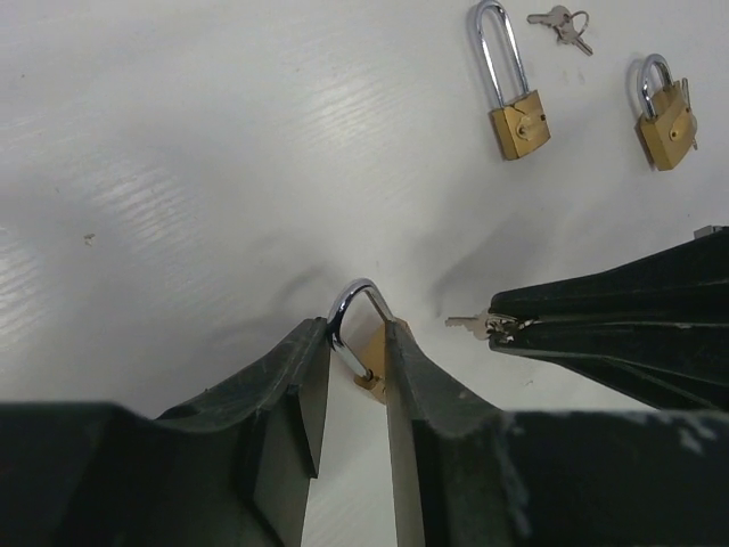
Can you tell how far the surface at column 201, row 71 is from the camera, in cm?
14.5 cm
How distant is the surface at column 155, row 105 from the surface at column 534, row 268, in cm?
19.7 cm
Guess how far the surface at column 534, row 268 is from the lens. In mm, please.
245 mm
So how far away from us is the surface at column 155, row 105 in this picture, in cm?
13.9 cm
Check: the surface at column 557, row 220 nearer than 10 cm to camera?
nope
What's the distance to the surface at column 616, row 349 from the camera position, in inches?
5.5 in
